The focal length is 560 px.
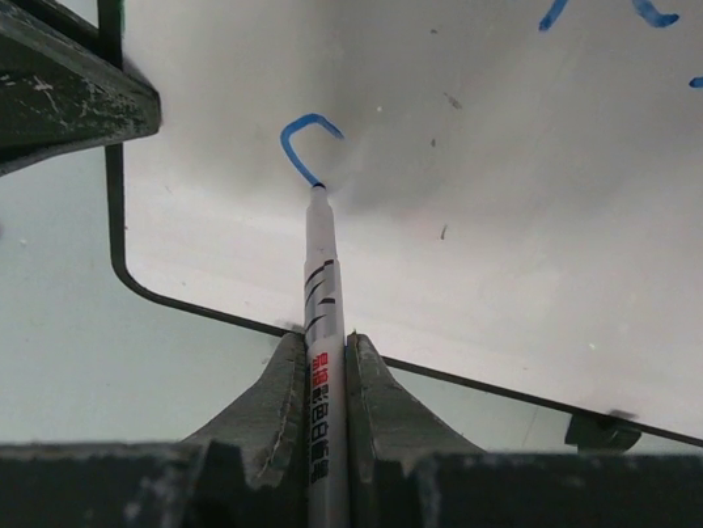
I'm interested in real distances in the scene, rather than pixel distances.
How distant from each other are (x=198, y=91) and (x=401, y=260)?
0.086m

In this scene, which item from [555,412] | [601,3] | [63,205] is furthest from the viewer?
[555,412]

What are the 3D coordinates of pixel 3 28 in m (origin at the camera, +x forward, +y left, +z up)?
(0.121, 0.076, 0.051)

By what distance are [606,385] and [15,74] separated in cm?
23.7

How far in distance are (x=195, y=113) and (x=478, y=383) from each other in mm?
166

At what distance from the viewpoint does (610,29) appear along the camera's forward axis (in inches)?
5.01

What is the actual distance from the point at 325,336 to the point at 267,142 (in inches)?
2.66

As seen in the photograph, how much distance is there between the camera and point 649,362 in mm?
223

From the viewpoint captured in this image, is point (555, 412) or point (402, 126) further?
point (555, 412)

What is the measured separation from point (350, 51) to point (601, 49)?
0.058 metres

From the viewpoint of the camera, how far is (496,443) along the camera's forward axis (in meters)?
0.281

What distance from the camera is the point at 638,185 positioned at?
0.159 meters

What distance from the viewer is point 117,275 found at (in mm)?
224

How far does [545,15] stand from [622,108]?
3.3 centimetres

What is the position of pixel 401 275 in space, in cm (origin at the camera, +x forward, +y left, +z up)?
(20.2, -1.7, -0.4)

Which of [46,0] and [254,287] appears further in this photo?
[254,287]

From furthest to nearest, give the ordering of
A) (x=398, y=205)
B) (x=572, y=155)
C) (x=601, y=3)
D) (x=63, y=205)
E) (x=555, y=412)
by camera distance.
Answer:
(x=555, y=412), (x=63, y=205), (x=398, y=205), (x=572, y=155), (x=601, y=3)

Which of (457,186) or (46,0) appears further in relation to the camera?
(457,186)

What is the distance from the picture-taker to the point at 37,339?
245 millimetres

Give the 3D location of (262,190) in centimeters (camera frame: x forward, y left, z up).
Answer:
(17.9, 2.9, 2.3)

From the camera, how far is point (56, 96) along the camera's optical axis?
0.459 ft

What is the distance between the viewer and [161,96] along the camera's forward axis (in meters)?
0.156

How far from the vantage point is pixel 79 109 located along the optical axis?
146mm
